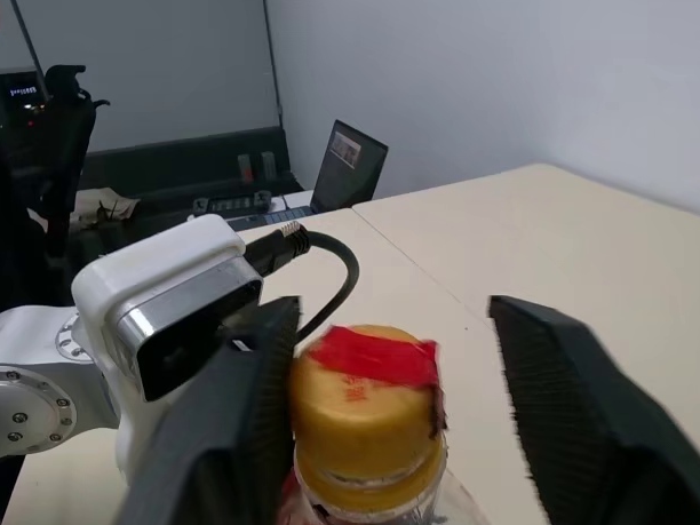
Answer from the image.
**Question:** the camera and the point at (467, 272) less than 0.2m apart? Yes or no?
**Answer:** No

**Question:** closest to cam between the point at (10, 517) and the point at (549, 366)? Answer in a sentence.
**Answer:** Comparing the point at (10, 517) with the point at (549, 366), the nearer to the camera is the point at (549, 366).

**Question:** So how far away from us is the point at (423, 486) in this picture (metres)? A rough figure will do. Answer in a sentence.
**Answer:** The estimated depth of the point at (423, 486) from the camera is 0.08m.

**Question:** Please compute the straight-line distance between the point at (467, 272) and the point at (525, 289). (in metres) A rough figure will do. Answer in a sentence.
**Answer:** A straight line from the point at (467, 272) to the point at (525, 289) would be 0.07m long.

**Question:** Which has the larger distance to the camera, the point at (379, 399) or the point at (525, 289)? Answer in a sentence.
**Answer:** Ranking the point at (379, 399) and the point at (525, 289) by depth, the farther comes out as the point at (525, 289).

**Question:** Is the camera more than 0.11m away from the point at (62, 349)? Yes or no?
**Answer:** Yes

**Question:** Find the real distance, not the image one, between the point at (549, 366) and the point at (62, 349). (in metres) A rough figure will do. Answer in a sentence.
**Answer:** Measured in 3D, the distance from the point at (549, 366) to the point at (62, 349) is 0.20m.

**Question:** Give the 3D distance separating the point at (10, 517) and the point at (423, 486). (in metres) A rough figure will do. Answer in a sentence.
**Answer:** The estimated distance from the point at (423, 486) to the point at (10, 517) is 0.32m.

